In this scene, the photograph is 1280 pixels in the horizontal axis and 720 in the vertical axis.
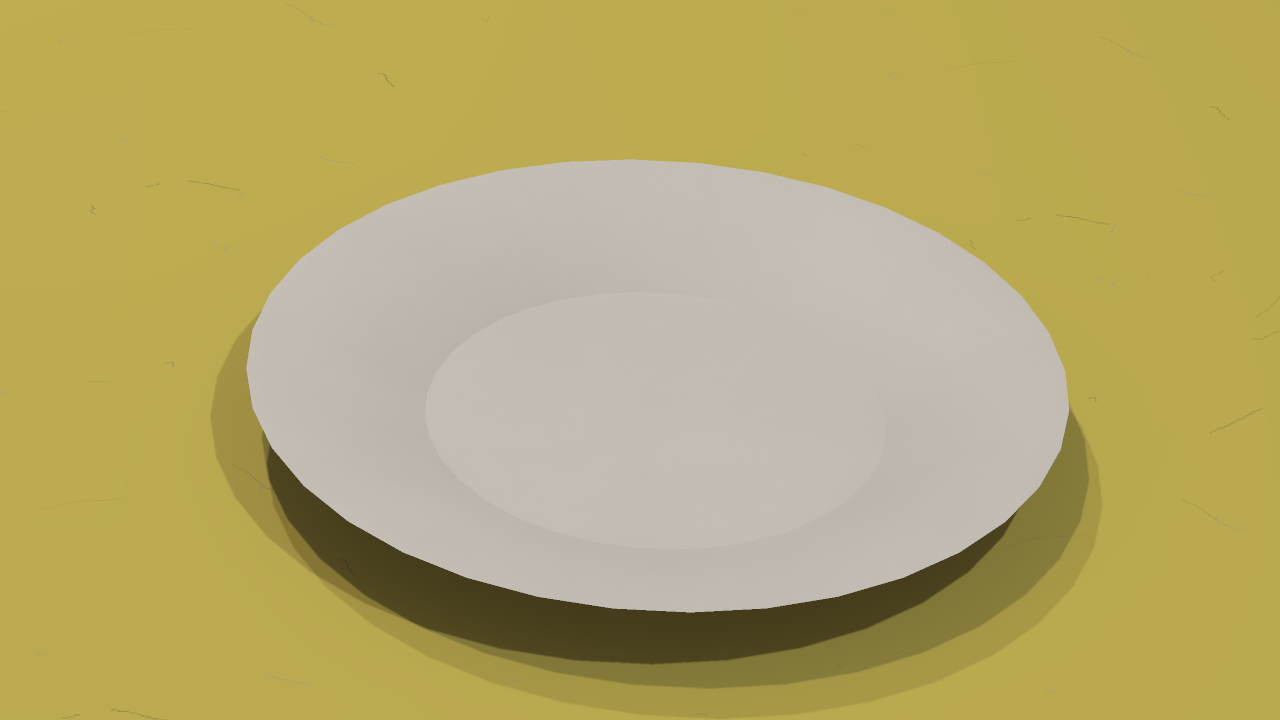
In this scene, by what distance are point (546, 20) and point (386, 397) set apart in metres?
0.183

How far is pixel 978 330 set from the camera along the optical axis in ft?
3.360

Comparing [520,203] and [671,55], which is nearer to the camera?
[520,203]

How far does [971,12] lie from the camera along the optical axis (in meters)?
1.171

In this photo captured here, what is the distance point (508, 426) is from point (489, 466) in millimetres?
16

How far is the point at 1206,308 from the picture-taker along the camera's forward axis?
3.481 feet

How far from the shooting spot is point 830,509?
98.1 centimetres

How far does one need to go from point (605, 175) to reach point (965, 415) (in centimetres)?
11.5

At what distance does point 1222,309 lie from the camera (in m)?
1.061

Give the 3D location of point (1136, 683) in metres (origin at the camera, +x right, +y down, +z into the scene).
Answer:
(0.098, 0.064, 0.942)

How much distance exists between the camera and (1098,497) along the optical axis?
996 millimetres

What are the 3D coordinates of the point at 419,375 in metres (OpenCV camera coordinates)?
(-0.047, 0.003, 1.013)

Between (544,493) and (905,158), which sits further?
(905,158)

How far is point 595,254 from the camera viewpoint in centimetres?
105.2

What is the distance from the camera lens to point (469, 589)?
95.8 centimetres

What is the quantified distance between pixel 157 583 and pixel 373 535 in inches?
1.81

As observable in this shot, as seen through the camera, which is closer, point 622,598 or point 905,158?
point 622,598
